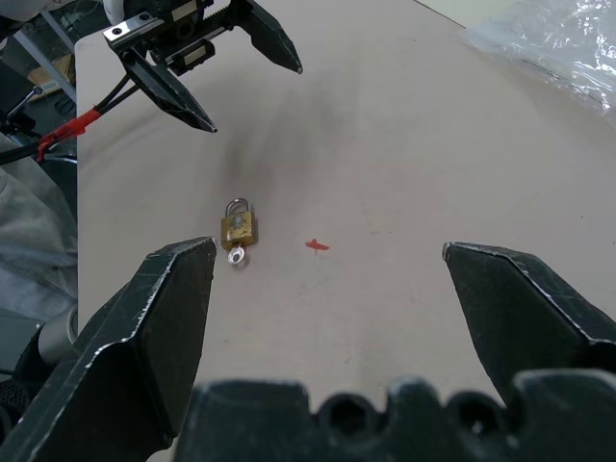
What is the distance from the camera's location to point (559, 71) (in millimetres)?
288

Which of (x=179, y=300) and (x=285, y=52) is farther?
(x=285, y=52)

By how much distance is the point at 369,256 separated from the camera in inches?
9.17

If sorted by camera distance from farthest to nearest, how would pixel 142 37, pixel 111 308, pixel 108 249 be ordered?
1. pixel 108 249
2. pixel 142 37
3. pixel 111 308

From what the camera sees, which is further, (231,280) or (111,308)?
(231,280)

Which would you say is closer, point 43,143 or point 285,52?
point 285,52

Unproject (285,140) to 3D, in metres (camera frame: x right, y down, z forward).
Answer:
(-0.014, -0.076, 0.321)

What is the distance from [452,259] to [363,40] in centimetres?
35.2

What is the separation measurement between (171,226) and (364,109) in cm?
18.4

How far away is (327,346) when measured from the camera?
0.203 meters

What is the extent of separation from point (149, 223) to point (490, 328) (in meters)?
0.276

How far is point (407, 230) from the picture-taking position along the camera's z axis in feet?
0.782

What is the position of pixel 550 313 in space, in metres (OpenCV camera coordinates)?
(0.042, 0.014, 0.063)

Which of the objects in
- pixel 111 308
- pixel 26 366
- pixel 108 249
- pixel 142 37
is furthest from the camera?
pixel 26 366

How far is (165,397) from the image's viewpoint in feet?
0.209

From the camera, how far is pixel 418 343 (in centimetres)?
19.2

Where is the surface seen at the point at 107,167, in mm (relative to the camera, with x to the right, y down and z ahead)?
(-184, -59, 358)

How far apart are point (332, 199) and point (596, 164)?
168mm

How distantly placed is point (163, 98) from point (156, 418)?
0.210m

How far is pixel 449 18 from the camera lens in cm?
37.2

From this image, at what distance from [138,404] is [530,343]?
6.9 centimetres

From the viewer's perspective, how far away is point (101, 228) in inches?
12.26

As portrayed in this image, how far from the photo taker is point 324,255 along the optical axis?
241 millimetres
